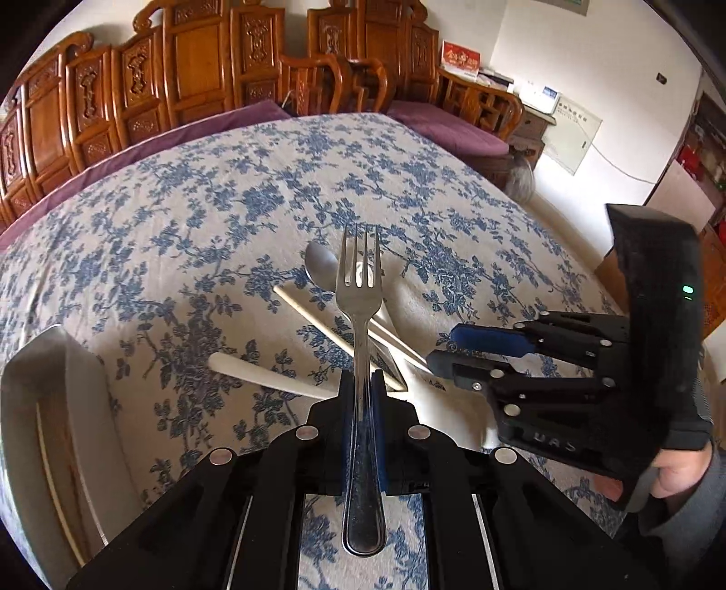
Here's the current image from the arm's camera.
### Is point (x=569, y=372) farther from the camera than point (x=580, y=213)? (Y/N)
N

### In three-dimensional space, how far apart are point (x=402, y=297) and point (x=370, y=199)?
Estimated: 14 cm.

### Point (x=285, y=115) to point (x=317, y=445), how far?
About 97 cm.

### Tell me how far into the scene point (x=370, y=199) sits, measured from the camera.
The camera is 31 cm from point (x=370, y=199).

### What margin of depth does point (x=285, y=115) have over point (x=402, y=297)?
About 50 cm.

### Determine whether point (x=317, y=445) or point (x=531, y=174) is closer to the camera.
It's point (x=317, y=445).

